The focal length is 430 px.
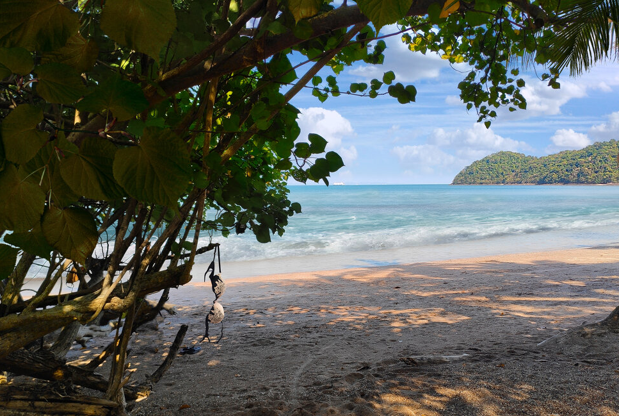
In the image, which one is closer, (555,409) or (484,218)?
(555,409)

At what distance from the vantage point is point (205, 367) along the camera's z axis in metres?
4.24

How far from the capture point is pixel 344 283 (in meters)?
10.2

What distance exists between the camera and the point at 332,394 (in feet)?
10.9

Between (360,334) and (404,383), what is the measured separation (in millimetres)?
1898

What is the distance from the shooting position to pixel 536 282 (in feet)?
28.5

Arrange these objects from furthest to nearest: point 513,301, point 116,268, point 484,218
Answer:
1. point 484,218
2. point 513,301
3. point 116,268

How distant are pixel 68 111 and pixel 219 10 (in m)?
1.10

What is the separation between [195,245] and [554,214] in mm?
44613

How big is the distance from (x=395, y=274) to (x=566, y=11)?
7543mm

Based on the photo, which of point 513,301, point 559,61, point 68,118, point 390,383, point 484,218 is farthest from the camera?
point 484,218

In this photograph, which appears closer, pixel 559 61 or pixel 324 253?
pixel 559 61

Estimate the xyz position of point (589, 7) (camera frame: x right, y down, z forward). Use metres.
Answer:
(3.27, -2.34, 5.00)

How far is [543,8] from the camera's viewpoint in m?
3.92

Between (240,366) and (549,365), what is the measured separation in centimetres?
281

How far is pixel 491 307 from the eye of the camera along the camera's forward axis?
262 inches

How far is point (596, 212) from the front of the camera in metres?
39.4

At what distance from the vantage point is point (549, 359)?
12.9 feet

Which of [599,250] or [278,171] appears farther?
[599,250]

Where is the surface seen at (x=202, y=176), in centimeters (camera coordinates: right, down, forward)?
(-40, -12, 161)

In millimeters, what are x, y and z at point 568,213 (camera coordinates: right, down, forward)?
(23827, 522, 39780)

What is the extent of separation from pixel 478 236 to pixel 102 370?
2197 centimetres

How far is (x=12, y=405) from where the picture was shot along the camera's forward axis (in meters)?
2.19
